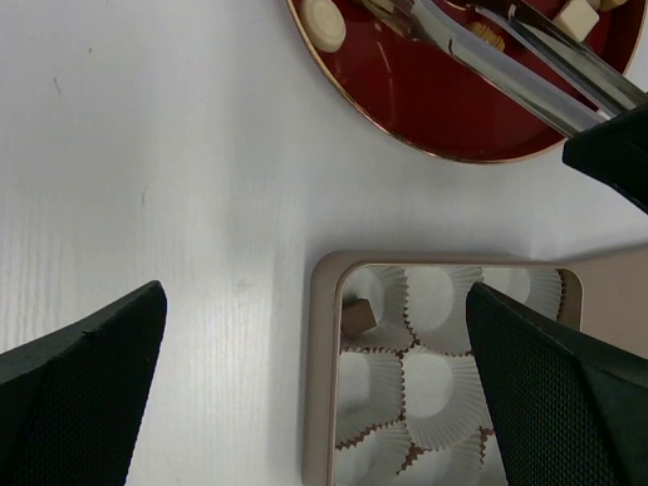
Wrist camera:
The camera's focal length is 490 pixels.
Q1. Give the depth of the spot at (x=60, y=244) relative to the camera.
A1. approximately 294 mm

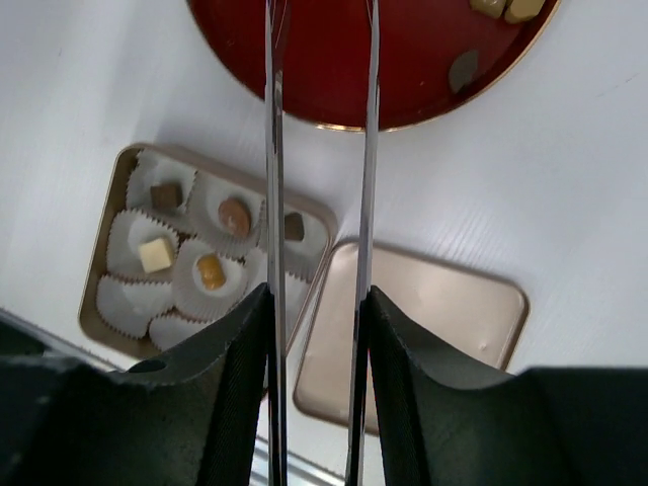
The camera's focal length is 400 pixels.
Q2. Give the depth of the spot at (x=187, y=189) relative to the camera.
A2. approximately 358 mm

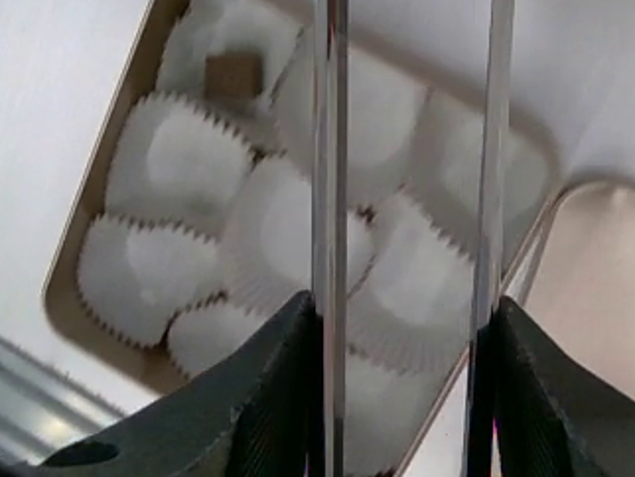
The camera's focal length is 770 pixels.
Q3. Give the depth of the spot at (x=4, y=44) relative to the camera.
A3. approximately 412 mm

